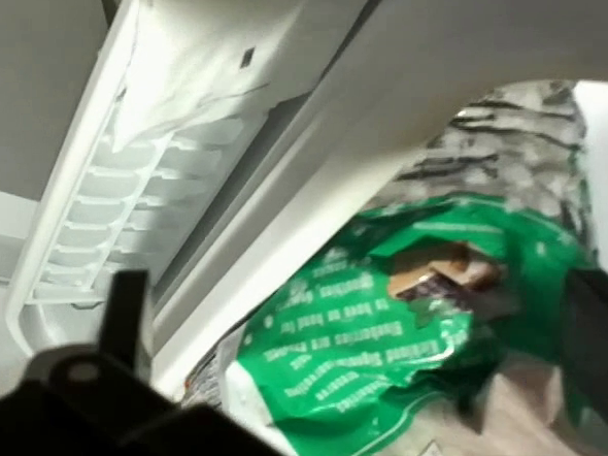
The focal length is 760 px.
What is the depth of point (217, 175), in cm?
57.1
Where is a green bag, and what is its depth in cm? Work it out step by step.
Pixel: (375, 337)
Endpoints: (257, 389), (568, 231)
Size in the image = sqrt((568 - 257)^2 + (389 - 231)^2) = 349 px
Physical size: about 12.1 cm
Distance = focal length * physical size / size in the image = 760 * 12.1 / 349 = 26.3 cm
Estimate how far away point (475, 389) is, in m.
0.232
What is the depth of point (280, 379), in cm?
26.7
